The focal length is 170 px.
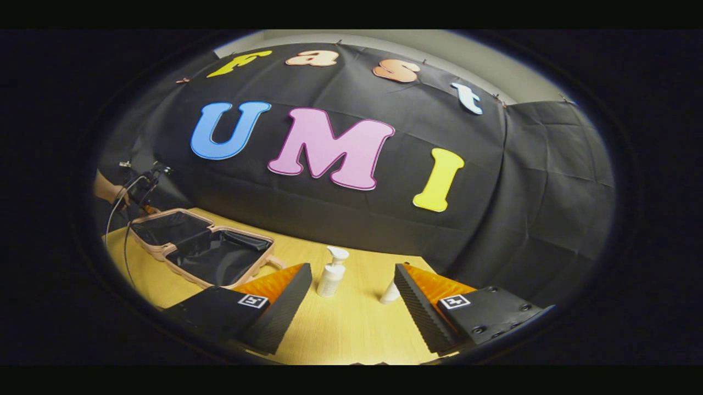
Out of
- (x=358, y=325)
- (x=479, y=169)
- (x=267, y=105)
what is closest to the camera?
(x=358, y=325)

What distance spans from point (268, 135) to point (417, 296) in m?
0.620

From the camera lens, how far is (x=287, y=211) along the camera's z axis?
23.56 inches

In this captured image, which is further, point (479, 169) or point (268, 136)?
point (479, 169)

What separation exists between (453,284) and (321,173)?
1.728 feet

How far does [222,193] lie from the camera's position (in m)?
0.541

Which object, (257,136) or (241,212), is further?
(241,212)

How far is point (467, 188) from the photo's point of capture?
0.607 m

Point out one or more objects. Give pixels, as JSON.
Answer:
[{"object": "suitcase", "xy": [200, 249]}, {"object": "table", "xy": [340, 335]}]

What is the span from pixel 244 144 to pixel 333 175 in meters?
0.377

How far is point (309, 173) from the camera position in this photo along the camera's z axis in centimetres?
54.0

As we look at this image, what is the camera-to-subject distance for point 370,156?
1.746ft

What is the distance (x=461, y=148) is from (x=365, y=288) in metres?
0.715

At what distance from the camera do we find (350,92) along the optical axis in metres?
0.435

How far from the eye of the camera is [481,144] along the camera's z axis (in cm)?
52.4

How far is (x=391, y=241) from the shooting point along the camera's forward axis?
2.258 ft

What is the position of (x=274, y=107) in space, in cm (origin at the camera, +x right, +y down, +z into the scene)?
(-27.5, -41.8, 42.1)

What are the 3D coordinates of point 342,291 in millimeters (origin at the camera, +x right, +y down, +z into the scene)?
(-24, 253, 407)
